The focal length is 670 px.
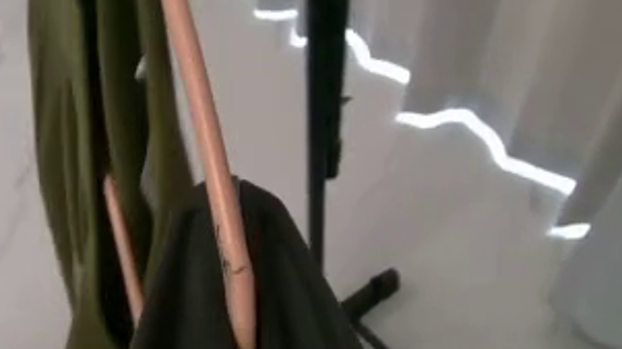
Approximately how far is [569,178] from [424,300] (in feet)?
1.362

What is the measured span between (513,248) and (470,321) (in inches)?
7.30

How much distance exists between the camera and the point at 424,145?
1.546 metres

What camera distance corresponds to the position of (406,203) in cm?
144.6

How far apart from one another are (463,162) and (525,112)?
0.497 feet

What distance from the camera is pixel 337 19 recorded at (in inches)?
28.75

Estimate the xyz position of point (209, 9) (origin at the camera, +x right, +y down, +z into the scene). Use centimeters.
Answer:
(-28.7, -46.2, 188.4)

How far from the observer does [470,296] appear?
4.284 feet

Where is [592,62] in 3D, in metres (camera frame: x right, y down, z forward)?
(0.485, -0.194, 1.326)

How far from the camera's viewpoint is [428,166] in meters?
1.506

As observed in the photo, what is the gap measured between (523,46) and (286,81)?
0.532m

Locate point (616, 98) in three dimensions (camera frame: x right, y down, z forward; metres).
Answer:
(0.525, -0.131, 1.322)

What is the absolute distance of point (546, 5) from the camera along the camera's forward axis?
134.2 centimetres

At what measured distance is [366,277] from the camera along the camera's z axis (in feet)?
4.364

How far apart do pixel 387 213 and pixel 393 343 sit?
0.958 ft

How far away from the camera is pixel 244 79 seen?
169.4cm

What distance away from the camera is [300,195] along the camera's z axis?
1455mm
